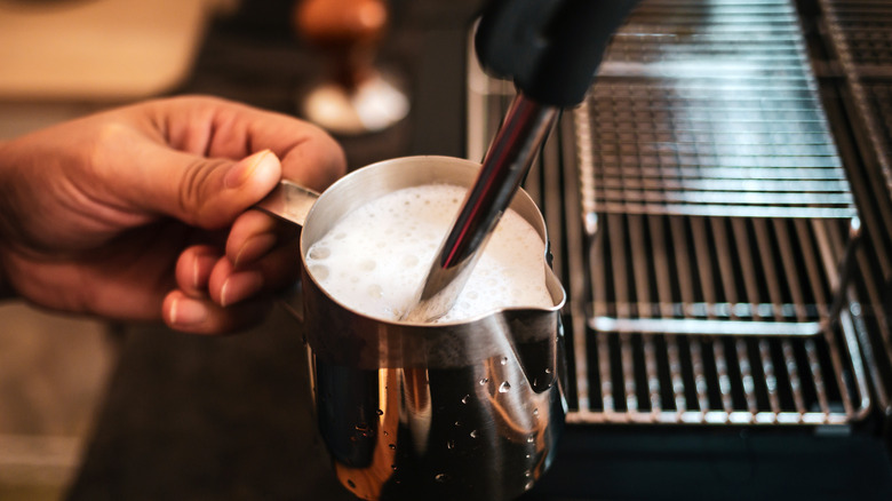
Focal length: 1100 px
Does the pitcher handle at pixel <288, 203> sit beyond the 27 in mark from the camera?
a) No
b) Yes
a) No
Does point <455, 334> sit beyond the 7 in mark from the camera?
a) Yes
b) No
a) Yes
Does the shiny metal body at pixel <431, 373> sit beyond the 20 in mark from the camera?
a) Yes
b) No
b) No
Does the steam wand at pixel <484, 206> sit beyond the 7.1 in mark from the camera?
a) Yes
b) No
a) Yes
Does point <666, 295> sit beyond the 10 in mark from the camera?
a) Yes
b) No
a) Yes
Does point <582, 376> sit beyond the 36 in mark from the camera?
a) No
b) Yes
a) No
